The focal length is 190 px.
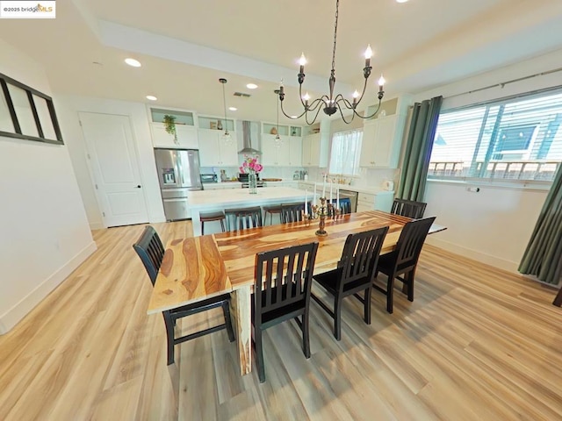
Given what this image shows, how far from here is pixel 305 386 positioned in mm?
1290

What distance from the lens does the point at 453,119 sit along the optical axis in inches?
120

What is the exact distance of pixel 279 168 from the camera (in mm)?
6516

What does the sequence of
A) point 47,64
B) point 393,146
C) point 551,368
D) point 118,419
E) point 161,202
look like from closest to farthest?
point 118,419 → point 551,368 → point 47,64 → point 393,146 → point 161,202

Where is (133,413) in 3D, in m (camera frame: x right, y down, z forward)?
(-0.87, 1.21, 1.14)

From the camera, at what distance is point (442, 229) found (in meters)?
2.16

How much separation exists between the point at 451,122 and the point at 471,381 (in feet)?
11.2

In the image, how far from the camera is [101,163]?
13.1ft

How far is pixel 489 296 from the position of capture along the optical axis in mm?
2148

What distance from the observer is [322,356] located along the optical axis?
4.87 feet

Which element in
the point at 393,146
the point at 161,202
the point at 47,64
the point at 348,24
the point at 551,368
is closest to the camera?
the point at 551,368

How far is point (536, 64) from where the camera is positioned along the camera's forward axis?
224cm

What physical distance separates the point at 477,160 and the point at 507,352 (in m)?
2.55

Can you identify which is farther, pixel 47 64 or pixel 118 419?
pixel 47 64

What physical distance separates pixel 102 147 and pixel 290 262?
16.2 feet

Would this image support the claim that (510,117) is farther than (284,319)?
Yes

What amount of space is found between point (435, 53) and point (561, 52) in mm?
1160

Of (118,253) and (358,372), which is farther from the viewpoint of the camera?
(118,253)

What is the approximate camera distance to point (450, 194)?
10.3 feet

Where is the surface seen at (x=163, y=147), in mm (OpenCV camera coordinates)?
(-2719, -1456, 4438)

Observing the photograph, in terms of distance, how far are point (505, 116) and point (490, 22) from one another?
123 centimetres

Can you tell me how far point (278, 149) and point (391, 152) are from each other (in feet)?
10.8

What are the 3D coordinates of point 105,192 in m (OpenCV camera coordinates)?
(-3.78, -0.39, 4.13)
